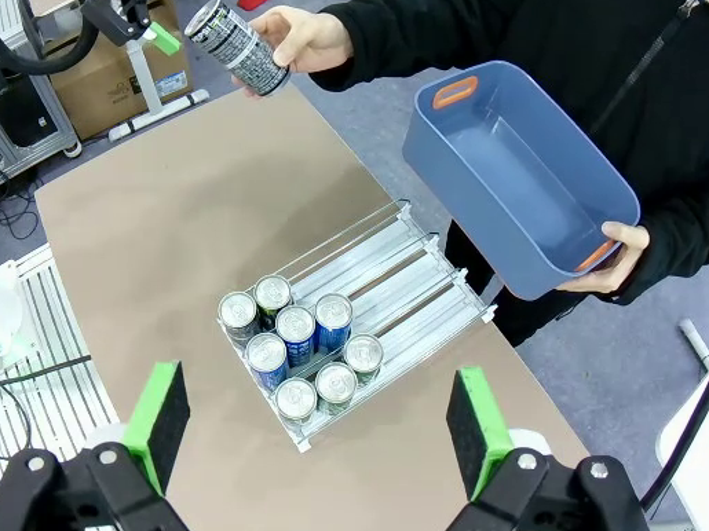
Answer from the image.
- the dark can @ (215,28)_width: 48 mm
- 3D dist the blue bin @ (529,189) to the dark can @ (215,28): 451 mm
- further back: the blue bin or the dark can @ (215,28): The blue bin
